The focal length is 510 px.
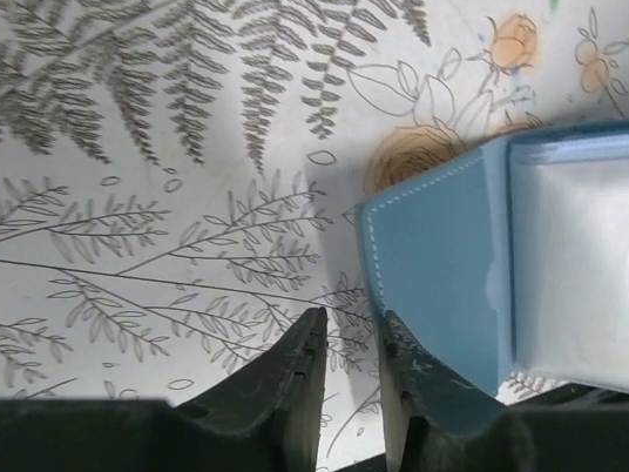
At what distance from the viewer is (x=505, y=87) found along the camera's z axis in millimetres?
173

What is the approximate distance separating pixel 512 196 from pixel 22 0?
0.16 meters

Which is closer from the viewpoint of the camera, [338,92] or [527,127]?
[338,92]

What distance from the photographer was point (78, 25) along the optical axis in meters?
0.14

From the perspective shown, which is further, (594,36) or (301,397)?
(594,36)

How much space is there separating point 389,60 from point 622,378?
5.75 inches

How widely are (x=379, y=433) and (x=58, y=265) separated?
0.445 feet

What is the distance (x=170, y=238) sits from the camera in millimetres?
158

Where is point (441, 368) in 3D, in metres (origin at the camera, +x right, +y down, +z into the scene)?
(0.025, 0.026, 0.095)

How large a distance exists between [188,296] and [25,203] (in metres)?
0.05

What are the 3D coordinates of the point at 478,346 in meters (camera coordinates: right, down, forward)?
(0.062, 0.042, 0.183)

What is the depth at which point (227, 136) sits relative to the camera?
15.3 centimetres

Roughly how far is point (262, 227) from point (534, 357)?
0.12 m

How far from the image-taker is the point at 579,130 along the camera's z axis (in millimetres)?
171

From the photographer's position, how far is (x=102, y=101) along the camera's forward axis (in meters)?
0.14

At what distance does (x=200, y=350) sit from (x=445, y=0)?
0.14 metres

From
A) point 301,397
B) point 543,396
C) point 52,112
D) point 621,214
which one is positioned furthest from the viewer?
point 543,396

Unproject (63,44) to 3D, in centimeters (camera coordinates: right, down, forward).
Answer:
(-6.4, -4.9, 13.6)

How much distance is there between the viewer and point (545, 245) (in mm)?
178

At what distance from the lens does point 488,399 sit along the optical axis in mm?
79

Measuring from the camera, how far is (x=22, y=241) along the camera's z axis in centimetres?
14.7

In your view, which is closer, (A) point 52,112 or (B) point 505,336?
(A) point 52,112

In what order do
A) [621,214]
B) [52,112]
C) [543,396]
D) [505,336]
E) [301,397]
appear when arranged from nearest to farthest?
[301,397] → [52,112] → [621,214] → [505,336] → [543,396]
